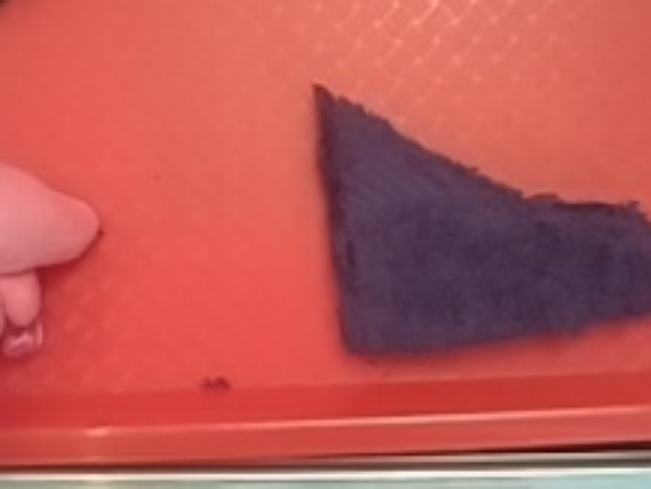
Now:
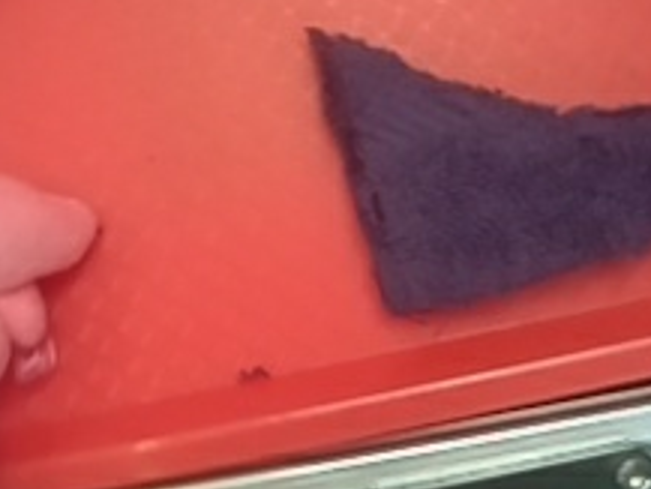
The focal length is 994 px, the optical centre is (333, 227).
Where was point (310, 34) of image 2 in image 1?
[316, 90]
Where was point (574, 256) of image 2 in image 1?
[517, 325]
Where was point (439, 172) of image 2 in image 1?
[409, 232]
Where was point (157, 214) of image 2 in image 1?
[153, 227]
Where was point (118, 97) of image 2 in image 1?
[135, 116]
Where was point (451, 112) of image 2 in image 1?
[428, 181]
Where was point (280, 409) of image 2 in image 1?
[234, 419]
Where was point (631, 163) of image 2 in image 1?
[580, 251]
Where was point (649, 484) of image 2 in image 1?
out of view
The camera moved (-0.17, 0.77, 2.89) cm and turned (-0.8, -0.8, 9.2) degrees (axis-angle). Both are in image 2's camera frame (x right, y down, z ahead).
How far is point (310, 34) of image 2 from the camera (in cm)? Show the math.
In image 1: (316, 90)
Lens distortion: small
Without the rotation = (316, 90) rotated by (0.8, 0.8, -9.2) degrees = (307, 79)
Parallax in y = 79 - 34 = 45 px
Pixels from centre = 79 - 227 = -148 px
Depth = (focal length * move down - pixels from centre * move ahead) / parallax = (994 * 0.77 - (-148) * 2.89) / 45 = (765.38 - (-427.72)) / 45 = 1193.1 / 45 = 26.5 cm
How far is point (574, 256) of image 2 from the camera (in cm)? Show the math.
In image 1: (517, 325)
Lens distortion: small
Without the rotation = (517, 325) rotated by (0.8, 0.8, -9.2) degrees = (543, 279)
Parallax in x = 543 - 574 = -31 px
Pixels from centre = 543 - 333 = 210 px
Depth = (focal length * move right - pixels from centre * move ahead) / parallax = (994 * (-0.17) - 210 * 2.89) / (-31) = (-168.98 - 606.9) / (-31) = -775.88 / (-31) = 25.0 cm
